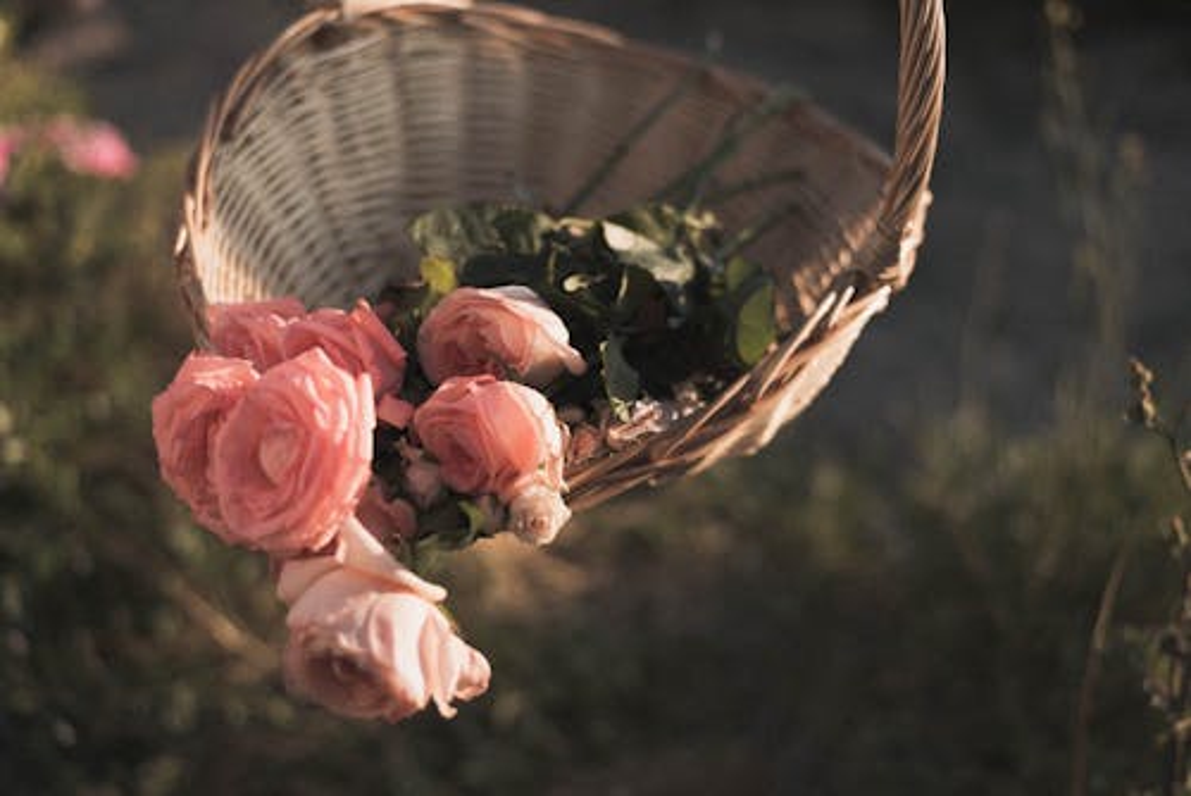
closer to camera (the flower bouquet vs the green leaf at (x=649, y=256)): the flower bouquet
the flower bouquet at (x=449, y=420) to the green leaf at (x=649, y=256) dist: 21.1 centimeters
nearer of pixel (x=853, y=160) and pixel (x=591, y=482): pixel (x=591, y=482)
closest between pixel (x=358, y=22) and pixel (x=418, y=477): pixel (x=418, y=477)
Distance (pixel (x=853, y=160), pixel (x=591, y=482)): 32.3 centimeters
spatial distance pixel (x=418, y=477) to pixel (x=358, y=22): 34.9 centimeters
